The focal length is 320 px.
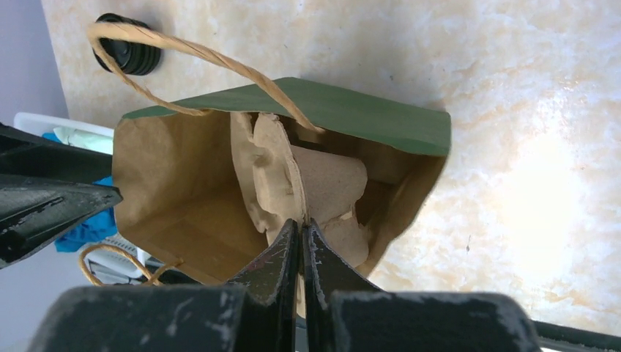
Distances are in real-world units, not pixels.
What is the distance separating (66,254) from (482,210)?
91.4cm

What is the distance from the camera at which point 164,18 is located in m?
0.528

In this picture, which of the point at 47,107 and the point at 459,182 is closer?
the point at 459,182

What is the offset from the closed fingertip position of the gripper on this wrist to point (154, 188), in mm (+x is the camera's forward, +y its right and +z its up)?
(118, -129, 11)

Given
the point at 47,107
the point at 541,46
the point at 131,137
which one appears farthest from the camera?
the point at 47,107

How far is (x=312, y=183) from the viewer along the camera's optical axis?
0.161m

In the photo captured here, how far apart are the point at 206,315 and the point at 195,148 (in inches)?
10.81

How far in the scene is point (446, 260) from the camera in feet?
1.367

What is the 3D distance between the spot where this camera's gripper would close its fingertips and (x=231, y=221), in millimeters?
170

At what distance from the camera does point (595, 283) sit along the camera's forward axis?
0.350 metres

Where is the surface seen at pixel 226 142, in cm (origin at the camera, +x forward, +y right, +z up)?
(31.2, -8.3, 3.5)

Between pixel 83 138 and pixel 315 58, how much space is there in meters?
0.416

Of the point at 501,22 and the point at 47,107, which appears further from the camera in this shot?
the point at 47,107

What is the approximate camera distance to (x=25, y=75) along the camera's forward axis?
688 millimetres

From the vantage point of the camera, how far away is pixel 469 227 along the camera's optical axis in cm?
39.5

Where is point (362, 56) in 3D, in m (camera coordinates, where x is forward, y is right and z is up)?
(0.404, 0.066, 0.156)

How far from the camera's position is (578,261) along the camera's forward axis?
0.352m

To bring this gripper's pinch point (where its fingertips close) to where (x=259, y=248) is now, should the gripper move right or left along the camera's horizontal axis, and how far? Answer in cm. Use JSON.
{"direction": "left", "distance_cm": 4.3}

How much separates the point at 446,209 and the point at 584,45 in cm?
21.7

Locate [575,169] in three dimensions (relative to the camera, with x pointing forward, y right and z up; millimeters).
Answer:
(334, 283, 10)

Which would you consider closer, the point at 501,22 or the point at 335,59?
the point at 501,22

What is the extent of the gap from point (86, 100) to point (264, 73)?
1.513 ft

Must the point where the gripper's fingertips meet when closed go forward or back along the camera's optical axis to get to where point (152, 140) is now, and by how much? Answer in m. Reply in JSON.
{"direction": "forward", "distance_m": 0.103}

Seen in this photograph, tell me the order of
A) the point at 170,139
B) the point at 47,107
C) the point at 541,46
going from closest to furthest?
the point at 170,139
the point at 541,46
the point at 47,107

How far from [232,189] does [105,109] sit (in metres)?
0.495

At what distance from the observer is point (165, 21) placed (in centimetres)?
52.9

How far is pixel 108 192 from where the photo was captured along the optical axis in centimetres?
23.0
